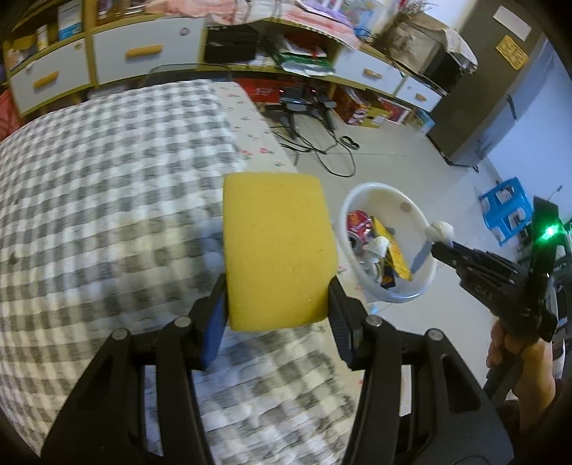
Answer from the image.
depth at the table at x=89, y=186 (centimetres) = 17.9
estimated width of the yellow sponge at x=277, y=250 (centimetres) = 5.8
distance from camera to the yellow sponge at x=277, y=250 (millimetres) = 107
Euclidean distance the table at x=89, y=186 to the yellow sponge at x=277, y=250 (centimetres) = 23.1
